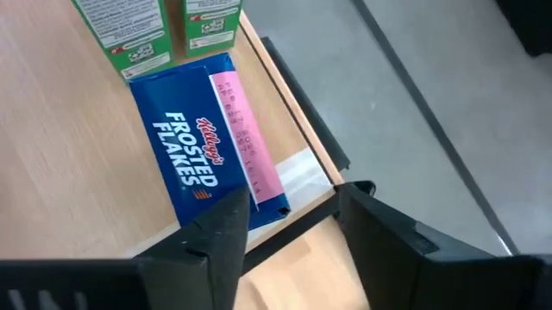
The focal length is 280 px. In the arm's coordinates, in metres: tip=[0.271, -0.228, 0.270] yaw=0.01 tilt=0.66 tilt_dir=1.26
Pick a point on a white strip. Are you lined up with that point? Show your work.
White strip: at (301, 172)
Going straight down, the gripper lands at: (251, 214)
Gap right in the picture ≈ 0.043 m
Gap up in the picture ≈ 0.037 m
Picture right, in the arm's axes = (cos(yaw), sin(yaw)) = (cos(0.01), sin(0.01)) = (1.000, 0.010)
Picture up, in the arm's axes = (-sin(yaw), cos(yaw)) = (-0.010, 1.000)
Move = gap right * picture right + gap up * picture up = 0.043 * (1.000, 0.010) + 0.037 * (-0.010, 1.000) = (0.043, 0.037) m
Goal = tip + move = (0.271, -0.228) + (0.043, 0.037) = (0.314, -0.191) m
Length of the move = sqrt(0.043^2 + 0.037^2) = 0.057 m
Lined up (within 0.02 m)? 0.057 >= 0.02, so no
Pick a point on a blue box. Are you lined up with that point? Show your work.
Blue box: at (207, 164)
Going straight down, the gripper lands at: (251, 214)
Gap right in the picture ≈ -0.037 m
Gap up in the picture ≈ 0.013 m
Picture right, in the arm's axes = (cos(yaw), sin(yaw)) = (cos(0.01), sin(0.01)) = (1.000, 0.010)
Picture up, in the arm's axes = (-sin(yaw), cos(yaw)) = (-0.010, 1.000)
Move = gap right * picture right + gap up * picture up = -0.037 * (1.000, 0.010) + 0.013 * (-0.010, 1.000) = (-0.037, 0.013) m
Goal = tip + move = (0.271, -0.228) + (-0.037, 0.013) = (0.234, -0.215) m
Length of the move = sqrt((-0.037)^2 + 0.013^2) = 0.039 m
Lined up (within 0.02 m)? 0.039 >= 0.02, so no
